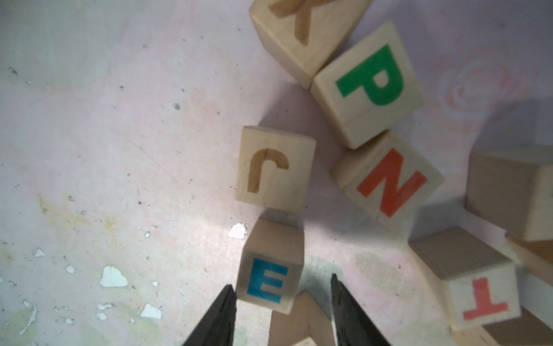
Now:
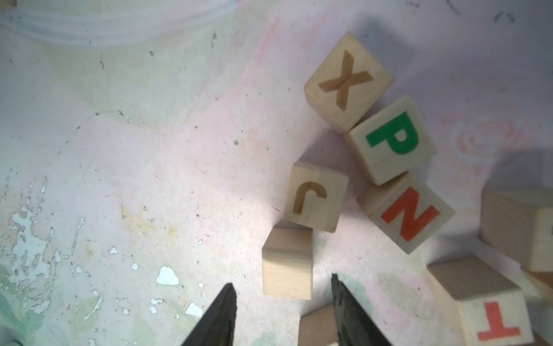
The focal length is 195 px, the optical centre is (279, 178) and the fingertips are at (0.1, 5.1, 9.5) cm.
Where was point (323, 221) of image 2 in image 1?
[287, 199]
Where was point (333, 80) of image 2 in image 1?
[289, 0]
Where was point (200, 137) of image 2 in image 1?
[129, 101]
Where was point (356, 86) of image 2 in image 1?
[320, 8]
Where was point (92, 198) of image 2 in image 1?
out of view
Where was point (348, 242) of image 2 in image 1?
[321, 222]
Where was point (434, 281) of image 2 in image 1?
[417, 259]
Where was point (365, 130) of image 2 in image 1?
[335, 74]
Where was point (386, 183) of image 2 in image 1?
[363, 146]
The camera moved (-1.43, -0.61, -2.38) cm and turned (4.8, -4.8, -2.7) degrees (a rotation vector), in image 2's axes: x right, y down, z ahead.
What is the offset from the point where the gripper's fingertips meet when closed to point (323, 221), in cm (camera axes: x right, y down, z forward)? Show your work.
Match in image 1: (287, 199)
Lens distortion: small
Without the rotation = (287, 199) rotated by (-4.8, 4.8, 2.7) degrees = (302, 217)
Parallax in x = 302 − 323 = -21 px
Pixels from centre = 302 − 279 = 23 px
Depth = (focal length × move right − pixels from centre × move ahead) ÷ parallax = (195 × (-1.43) − 23 × (-2.38)) ÷ (-21) = (-278.85 − (-54.74)) ÷ (-21) = -224.11 ÷ (-21) = 10.7 cm
Right of the camera ≈ 2.4 cm
Down from the camera ≈ 2.2 cm
Offset = (right, down, depth) − fingertips = (2.4, 2.2, 10.7) − (0.1, 5.1, 9.5) = (2.3, -2.9, 1.2) cm
Between the fingers? no
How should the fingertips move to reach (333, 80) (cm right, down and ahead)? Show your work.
Match in image 1: (289, 0)
Lens distortion: small
Without the rotation = (289, 0) rotated by (-4.8, 4.8, 2.7) degrees = (312, 27)
Parallax in y = 27 − 80 = -53 px
Pixels from centre = 27 − 178 = -151 px
Depth = (focal length × move down − pixels from centre × move ahead) ÷ parallax = (195 × (-0.61) − (-151) × (-2.38)) ÷ (-53) = (-118.95 − 359.38) ÷ (-53) = -478.33 ÷ (-53) = 9.0 cm
Right of the camera ≈ 2.5 cm
Down from the camera ≈ -4.2 cm
Offset = (right, down, depth) − fingertips = (2.5, -4.2, 9.0) − (0.1, 5.1, 9.5) = (2.4, -9.3, -0.5) cm
Between the fingers? no
